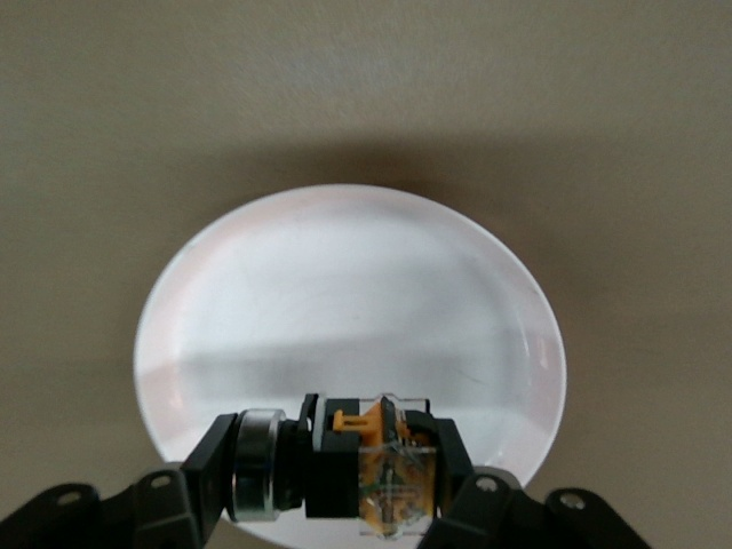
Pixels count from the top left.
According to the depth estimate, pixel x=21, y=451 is 23.3 centimeters from the camera.
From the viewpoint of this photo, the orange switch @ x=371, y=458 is 13.1 centimeters away.
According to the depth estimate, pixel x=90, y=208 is 19.0 centimeters from the camera.
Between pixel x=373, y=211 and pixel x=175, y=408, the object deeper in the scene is pixel x=175, y=408.
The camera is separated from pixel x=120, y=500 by 11.1 centimeters.
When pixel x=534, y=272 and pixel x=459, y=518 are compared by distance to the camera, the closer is pixel x=459, y=518.
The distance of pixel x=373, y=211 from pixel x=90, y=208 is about 12.3 centimeters.
